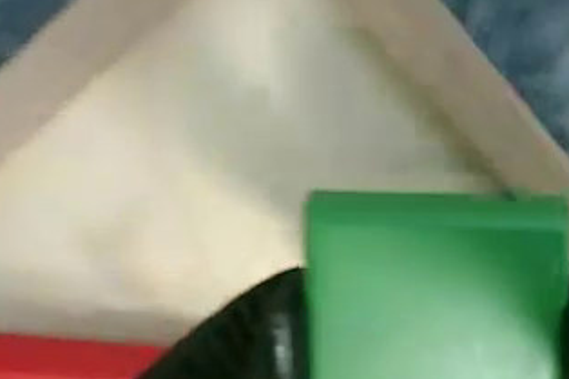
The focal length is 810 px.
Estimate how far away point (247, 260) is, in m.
0.136
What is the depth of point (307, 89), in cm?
12.6
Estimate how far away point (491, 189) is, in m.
0.131
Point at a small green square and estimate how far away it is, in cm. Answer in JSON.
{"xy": [435, 292], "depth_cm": 11.2}
